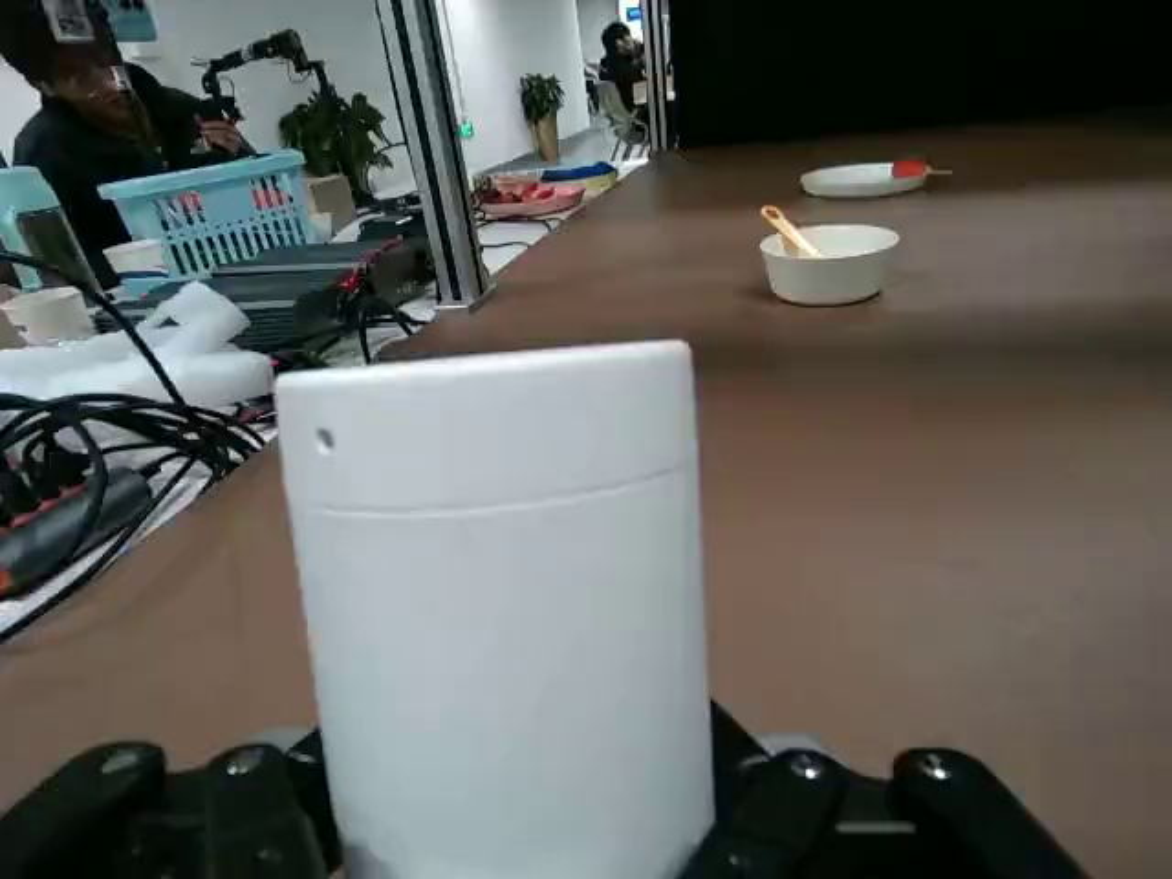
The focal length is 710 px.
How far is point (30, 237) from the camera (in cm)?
92.2
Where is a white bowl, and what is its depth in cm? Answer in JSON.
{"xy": [848, 275], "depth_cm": 60.2}
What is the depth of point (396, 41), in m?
0.637
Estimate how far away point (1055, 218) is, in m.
0.777
